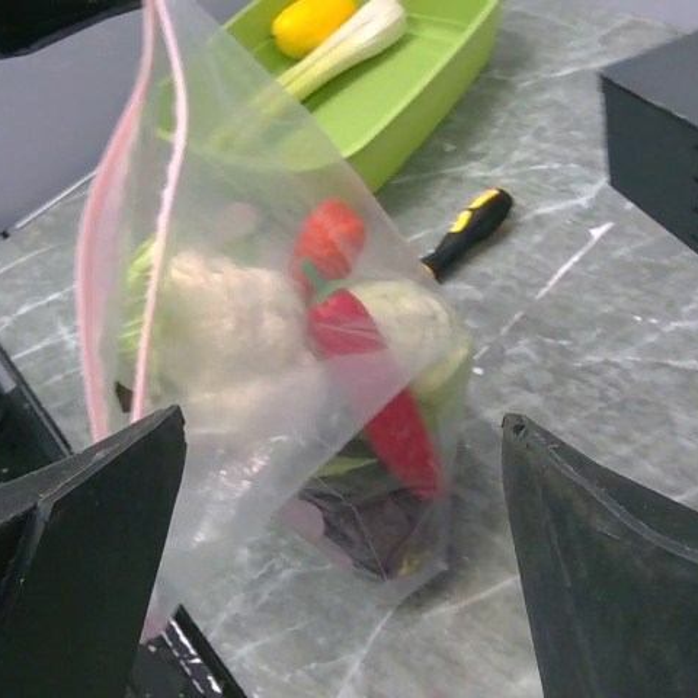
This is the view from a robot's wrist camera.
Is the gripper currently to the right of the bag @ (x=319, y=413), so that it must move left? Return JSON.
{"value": true}
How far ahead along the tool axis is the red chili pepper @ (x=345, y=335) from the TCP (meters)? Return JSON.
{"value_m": 0.098}
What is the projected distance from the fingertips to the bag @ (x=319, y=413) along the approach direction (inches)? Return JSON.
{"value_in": 2.4}
